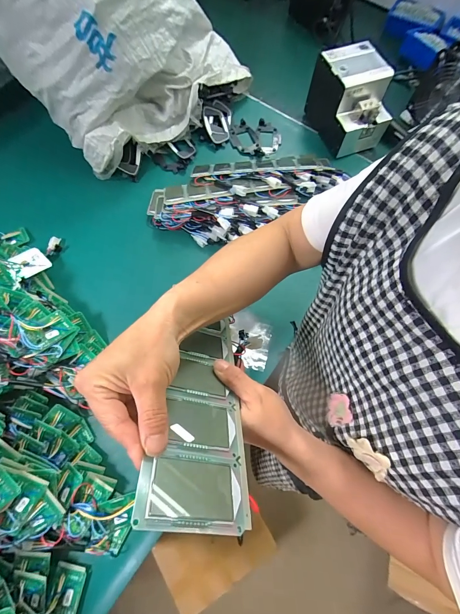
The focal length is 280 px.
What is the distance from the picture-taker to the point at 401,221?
0.772 feet

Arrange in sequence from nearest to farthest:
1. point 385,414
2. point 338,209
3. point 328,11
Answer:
point 385,414
point 338,209
point 328,11

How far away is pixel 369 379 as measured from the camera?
26.6 cm

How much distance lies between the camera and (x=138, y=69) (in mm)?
578

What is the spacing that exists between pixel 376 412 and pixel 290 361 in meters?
0.25

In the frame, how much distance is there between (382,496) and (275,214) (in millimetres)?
502

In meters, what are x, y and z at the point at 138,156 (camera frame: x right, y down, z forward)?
(-0.223, -0.366, 0.691)

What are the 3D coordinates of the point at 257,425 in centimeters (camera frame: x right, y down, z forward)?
(2.5, 10.8, 25.8)

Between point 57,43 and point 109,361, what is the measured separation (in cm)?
67.0

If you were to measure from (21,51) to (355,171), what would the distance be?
774 millimetres

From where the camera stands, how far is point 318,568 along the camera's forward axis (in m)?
1.28

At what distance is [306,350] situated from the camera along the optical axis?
0.44 meters

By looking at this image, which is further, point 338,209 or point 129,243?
point 129,243

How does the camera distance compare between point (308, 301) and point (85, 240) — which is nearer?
point (308, 301)

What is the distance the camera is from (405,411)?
231 mm

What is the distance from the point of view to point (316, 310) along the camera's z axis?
0.38 m

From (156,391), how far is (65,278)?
0.53 metres

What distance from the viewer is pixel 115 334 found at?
58.1 centimetres

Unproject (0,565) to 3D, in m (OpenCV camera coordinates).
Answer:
(-0.342, 0.385, 0.425)

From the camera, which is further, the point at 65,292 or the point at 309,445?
the point at 65,292

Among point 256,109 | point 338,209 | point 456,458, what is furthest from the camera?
point 256,109

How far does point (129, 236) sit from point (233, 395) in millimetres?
517

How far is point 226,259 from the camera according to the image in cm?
29.7
